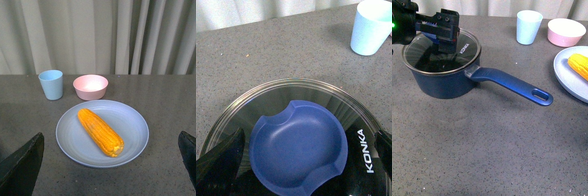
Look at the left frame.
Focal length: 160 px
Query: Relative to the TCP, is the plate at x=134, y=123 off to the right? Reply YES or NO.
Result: YES
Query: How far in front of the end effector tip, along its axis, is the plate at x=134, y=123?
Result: 10.8 inches ahead.
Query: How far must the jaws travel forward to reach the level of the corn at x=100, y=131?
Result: The corn at x=100, y=131 is 8.1 inches ahead.
